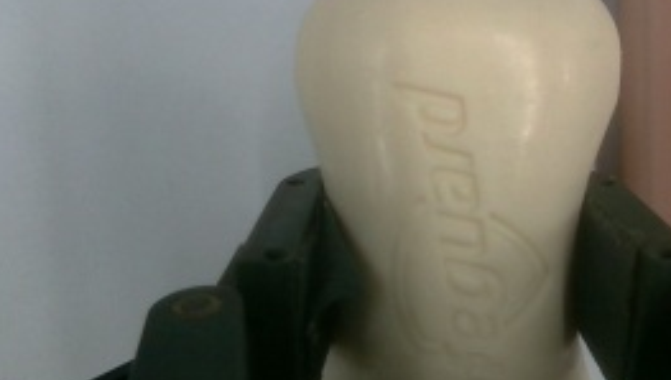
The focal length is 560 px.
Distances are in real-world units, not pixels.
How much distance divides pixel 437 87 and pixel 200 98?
0.088 metres

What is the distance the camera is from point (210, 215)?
153mm

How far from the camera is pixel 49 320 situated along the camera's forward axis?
0.161 m

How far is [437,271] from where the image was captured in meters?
0.079

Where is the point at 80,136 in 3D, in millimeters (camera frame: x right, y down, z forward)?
(-66, -14, 151)

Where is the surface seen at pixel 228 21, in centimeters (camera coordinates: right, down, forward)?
(-2.7, -4.3, 14.4)

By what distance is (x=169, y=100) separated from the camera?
0.148 meters

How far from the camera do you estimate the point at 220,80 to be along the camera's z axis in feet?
0.482

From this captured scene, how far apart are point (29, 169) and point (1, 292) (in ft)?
0.115

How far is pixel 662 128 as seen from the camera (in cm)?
12.4

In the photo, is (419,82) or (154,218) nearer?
(419,82)

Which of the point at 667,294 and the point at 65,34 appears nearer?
the point at 667,294

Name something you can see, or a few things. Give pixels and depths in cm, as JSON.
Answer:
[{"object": "cream soap bar", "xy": [463, 210], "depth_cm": 7.8}]

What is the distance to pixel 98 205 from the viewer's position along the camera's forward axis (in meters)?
0.154

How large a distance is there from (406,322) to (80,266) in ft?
0.359

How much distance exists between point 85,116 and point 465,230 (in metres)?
0.113

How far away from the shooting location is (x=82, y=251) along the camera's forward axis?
0.157 m
